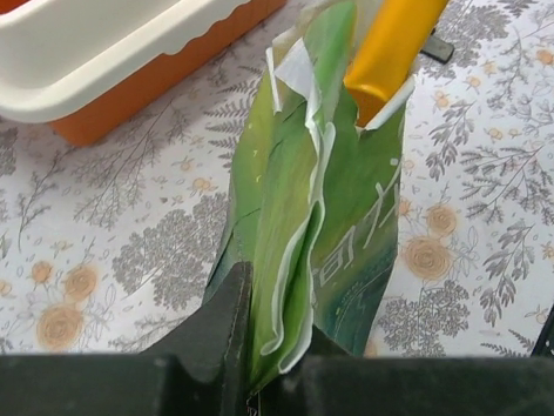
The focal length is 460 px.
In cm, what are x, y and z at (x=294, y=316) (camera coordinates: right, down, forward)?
(0.3, 2.1, 8.7)

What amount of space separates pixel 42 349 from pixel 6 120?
0.837 feet

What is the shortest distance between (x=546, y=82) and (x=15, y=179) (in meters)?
0.566

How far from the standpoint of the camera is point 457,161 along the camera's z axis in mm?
462

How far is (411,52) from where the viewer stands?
0.656 ft

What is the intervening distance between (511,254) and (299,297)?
1.276 ft

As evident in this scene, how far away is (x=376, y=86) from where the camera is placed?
0.210 m

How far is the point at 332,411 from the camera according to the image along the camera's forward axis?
0.031 meters

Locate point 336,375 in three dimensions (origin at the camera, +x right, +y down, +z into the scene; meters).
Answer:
(0.004, 0.012, 0.032)

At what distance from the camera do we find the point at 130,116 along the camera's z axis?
48.2cm

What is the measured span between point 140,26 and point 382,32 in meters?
0.258

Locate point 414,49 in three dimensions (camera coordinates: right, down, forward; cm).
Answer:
(5.9, -6.7, 20.0)

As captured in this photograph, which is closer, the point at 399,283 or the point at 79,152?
the point at 399,283

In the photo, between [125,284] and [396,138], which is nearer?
[396,138]

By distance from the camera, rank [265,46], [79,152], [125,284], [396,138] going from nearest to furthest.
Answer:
[396,138] < [125,284] < [79,152] < [265,46]

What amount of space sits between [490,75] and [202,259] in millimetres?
368

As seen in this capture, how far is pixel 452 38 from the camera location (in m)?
0.538

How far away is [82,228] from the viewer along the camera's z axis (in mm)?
424

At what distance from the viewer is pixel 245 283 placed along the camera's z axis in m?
0.119

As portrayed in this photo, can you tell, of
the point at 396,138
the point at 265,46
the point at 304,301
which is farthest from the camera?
the point at 265,46

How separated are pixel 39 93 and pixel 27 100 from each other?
0.034ft

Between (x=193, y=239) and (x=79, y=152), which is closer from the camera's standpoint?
(x=193, y=239)

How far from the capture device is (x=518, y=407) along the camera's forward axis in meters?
0.031
